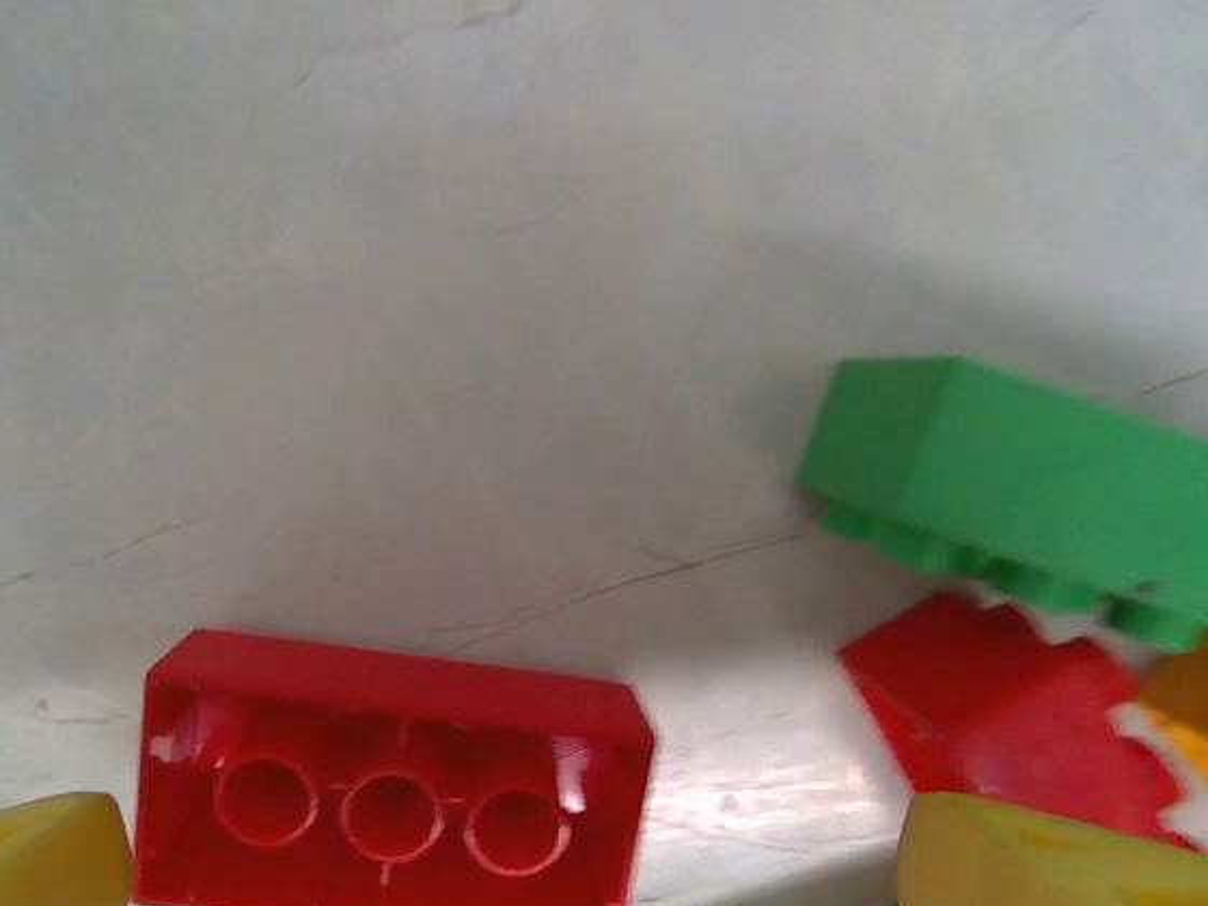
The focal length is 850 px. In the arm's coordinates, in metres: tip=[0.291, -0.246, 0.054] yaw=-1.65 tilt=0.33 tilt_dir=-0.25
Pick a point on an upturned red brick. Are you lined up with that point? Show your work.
Upturned red brick: at (393, 792)
Spot straight below the gripper: (504, 781)
Error right in the image ≈ -0.014 m
Error up in the image ≈ -0.003 m
Image right, in the arm's axes = (cos(yaw), sin(yaw)) = (cos(-1.65), sin(-1.65)) = (-0.079, -0.997)
Image up, in the arm's axes = (-sin(yaw), cos(yaw)) = (0.997, -0.079)
Move = error right × image right + error up × image up = -0.014 × (-0.079, -0.997) + (-0.003) × (0.997, -0.079) = (-0.002, 0.014) m
New position = tip + move = (0.291, -0.246) + (-0.002, 0.014) = (0.289, -0.232) m
Length of the move = √((-0.002)² + 0.014²) = 0.014 m
Lined up (within 0.02 m)? 0.014 < 0.02, so yes
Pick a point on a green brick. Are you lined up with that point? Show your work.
Green brick: at (1004, 486)
Spot straight below the gripper: (504, 781)
Error right in the image ≈ 0.055 m
Error up in the image ≈ 0.038 m
Image right, in the arm's axes = (cos(yaw), sin(yaw)) = (cos(-1.65), sin(-1.65)) = (-0.079, -0.997)
Image up, in the arm's axes = (-sin(yaw), cos(yaw)) = (0.997, -0.079)
Move = error right × image right + error up × image up = 0.055 × (-0.079, -0.997) + 0.038 × (0.997, -0.079) = (0.034, -0.058) m
New position = tip + move = (0.291, -0.246) + (0.034, -0.058) = (0.325, -0.304) m
Length of the move = √(0.034² + (-0.058)²) = 0.067 m
Lined up (within 0.02 m)? 0.067 ≥ 0.02, so no
